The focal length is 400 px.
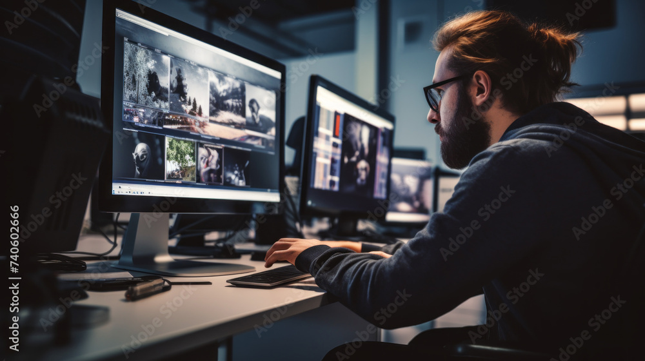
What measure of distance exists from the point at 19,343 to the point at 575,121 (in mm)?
873

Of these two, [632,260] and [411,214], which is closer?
[632,260]

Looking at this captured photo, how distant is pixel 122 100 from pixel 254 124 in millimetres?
357

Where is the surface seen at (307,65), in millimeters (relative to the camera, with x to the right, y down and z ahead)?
(-209, -1656, 5730)

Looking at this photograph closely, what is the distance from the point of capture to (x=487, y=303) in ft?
2.93

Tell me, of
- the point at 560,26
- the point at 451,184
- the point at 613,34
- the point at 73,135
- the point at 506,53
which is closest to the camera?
the point at 73,135

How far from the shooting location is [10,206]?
459 millimetres

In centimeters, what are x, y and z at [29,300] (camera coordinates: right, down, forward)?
(-34, 14, 46)

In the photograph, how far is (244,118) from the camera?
103 centimetres

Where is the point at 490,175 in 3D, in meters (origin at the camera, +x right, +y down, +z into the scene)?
(0.27, -0.01, 0.64)

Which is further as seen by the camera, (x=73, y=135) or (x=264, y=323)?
(x=264, y=323)

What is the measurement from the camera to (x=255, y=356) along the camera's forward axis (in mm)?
1276

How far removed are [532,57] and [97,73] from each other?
13.1 feet

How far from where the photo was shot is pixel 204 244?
1.37 meters

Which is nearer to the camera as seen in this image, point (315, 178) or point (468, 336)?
point (468, 336)

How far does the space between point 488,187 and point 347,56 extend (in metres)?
4.89

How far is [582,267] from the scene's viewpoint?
632 mm

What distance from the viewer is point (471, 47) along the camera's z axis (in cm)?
96

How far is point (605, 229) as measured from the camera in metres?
0.64

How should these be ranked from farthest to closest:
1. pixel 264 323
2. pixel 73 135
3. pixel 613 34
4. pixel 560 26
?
pixel 613 34 → pixel 560 26 → pixel 264 323 → pixel 73 135

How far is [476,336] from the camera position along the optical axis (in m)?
0.95

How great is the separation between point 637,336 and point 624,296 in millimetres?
55

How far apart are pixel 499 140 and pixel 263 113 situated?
0.60 m
